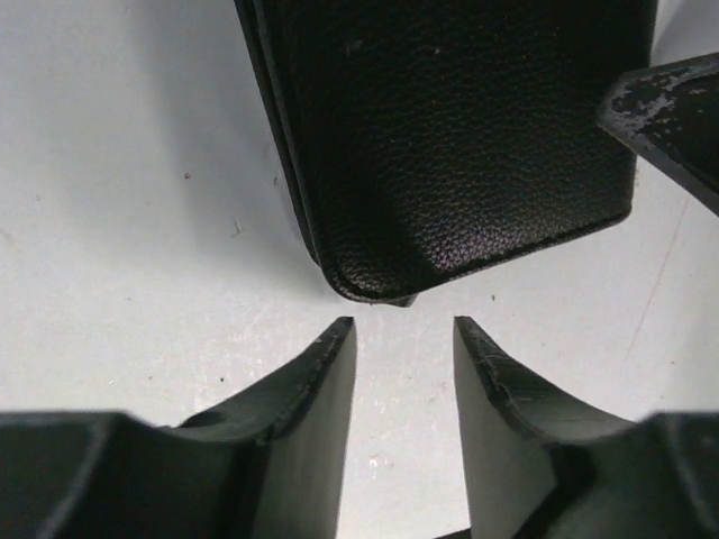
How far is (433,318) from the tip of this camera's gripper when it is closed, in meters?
0.026

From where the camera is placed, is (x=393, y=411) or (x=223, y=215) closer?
(x=223, y=215)

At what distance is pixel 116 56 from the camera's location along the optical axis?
11.3cm

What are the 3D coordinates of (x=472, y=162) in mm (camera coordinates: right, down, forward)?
(30, -28, 124)

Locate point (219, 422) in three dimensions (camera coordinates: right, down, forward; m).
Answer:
(-0.021, 0.023, 0.074)

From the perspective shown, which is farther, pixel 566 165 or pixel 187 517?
pixel 566 165

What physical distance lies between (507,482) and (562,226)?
0.098 m

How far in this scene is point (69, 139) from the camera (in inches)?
4.66

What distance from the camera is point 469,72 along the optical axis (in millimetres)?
114

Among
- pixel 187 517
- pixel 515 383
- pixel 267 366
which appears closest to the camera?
pixel 187 517

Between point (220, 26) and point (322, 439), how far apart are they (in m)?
0.095

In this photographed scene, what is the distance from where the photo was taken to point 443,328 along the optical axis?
17.5 cm

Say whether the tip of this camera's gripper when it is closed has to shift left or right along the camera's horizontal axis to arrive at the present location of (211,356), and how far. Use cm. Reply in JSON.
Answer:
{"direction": "left", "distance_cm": 5.9}

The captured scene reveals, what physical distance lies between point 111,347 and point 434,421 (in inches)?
4.73

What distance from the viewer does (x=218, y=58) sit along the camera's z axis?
0.118 metres

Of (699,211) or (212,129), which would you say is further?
(699,211)

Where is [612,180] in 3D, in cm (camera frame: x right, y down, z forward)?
(7.6, -2.7, 13.8)

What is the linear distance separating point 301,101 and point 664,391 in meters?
0.235

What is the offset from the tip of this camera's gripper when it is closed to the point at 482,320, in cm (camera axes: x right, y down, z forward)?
(3.3, 0.0, 3.0)

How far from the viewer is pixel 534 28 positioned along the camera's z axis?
0.113 m

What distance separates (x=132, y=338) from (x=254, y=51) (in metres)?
0.087

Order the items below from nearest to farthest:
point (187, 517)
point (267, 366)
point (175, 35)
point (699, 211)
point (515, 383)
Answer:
point (187, 517)
point (515, 383)
point (175, 35)
point (267, 366)
point (699, 211)

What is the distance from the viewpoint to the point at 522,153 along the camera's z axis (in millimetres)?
127

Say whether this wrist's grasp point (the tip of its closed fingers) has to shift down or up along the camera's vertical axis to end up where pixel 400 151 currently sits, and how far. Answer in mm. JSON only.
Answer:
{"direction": "up", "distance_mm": 48}

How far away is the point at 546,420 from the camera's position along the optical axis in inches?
2.71

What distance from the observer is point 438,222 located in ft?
0.424

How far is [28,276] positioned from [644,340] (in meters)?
0.232
